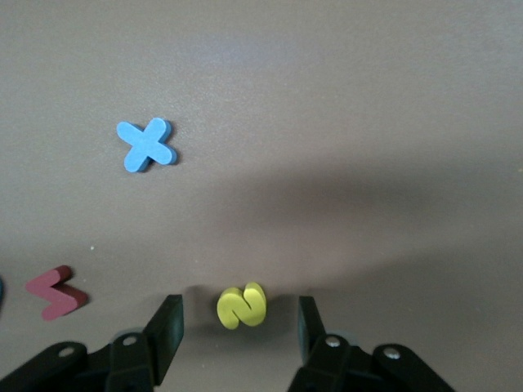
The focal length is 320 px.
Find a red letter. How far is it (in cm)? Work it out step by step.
Pixel: (55, 293)
Opposite edges: (45, 272), (68, 313)
Apparent span = √((68 - 45)² + (313 - 272)²) = 47 px
Real span ≈ 2.4 cm
Depth = focal length × real span / apparent span = 320 × 2.4 / 47 = 16.3 cm
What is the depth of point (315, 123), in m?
0.154
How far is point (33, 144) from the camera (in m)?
0.165
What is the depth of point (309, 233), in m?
0.161
